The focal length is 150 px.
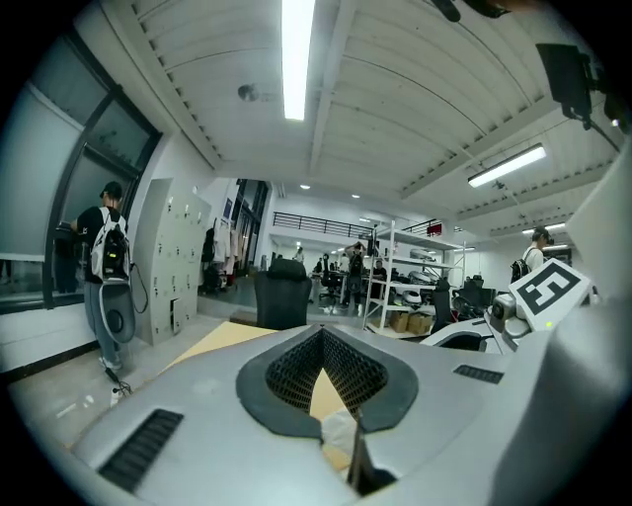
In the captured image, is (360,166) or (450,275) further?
(450,275)

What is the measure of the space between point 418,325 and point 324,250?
336.9 centimetres

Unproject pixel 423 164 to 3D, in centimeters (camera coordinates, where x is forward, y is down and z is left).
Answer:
(182.0, -134.9, -159.4)

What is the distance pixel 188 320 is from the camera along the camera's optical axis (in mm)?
1601

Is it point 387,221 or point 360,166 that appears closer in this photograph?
point 360,166

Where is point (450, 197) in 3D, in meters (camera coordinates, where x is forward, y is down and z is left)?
(2.387, -1.144, -2.718)

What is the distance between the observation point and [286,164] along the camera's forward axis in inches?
95.92

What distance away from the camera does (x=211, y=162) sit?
207.3 centimetres

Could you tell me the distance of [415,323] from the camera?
6.995 feet

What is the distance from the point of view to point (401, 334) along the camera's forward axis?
2.11 meters

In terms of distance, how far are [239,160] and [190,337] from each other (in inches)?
116.24

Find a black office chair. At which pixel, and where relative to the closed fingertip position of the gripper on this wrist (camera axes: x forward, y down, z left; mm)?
(282, 294), offset (1084, 291, 307)

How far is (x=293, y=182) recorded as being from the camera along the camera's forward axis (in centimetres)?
260.7

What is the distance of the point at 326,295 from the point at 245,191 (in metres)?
3.89

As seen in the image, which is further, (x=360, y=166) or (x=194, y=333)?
(x=360, y=166)

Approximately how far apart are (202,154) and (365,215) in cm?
441.4

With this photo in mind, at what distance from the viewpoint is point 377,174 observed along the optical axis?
234.8 cm

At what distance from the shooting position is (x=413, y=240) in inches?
95.53
